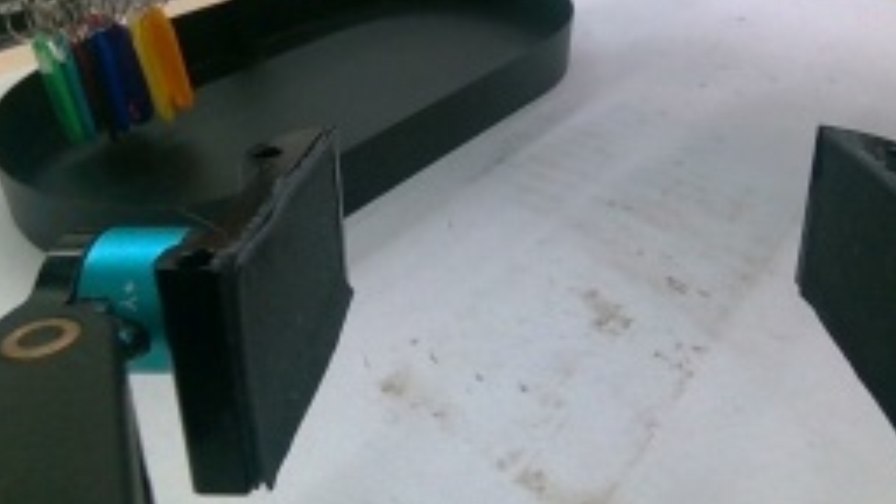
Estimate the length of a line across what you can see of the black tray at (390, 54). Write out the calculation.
True size ≈ 28.6 cm
Opposite edges: (4, 192), (570, 18)
Size in the image = √((570 - 4)² + (192 - 18)²) = 592 px
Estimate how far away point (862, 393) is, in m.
0.236
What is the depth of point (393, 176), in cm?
31.4
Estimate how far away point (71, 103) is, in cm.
29.4
